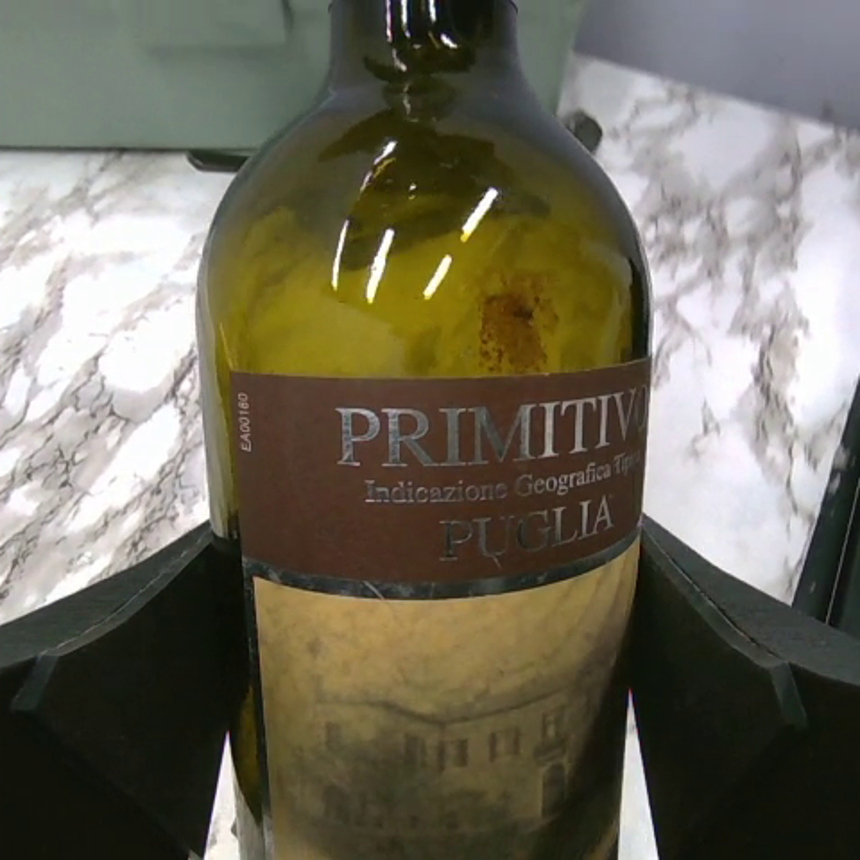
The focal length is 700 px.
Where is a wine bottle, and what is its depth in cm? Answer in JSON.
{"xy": [427, 323], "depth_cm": 8.6}
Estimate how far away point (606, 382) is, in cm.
9.5
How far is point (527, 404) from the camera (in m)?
0.088
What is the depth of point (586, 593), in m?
0.099
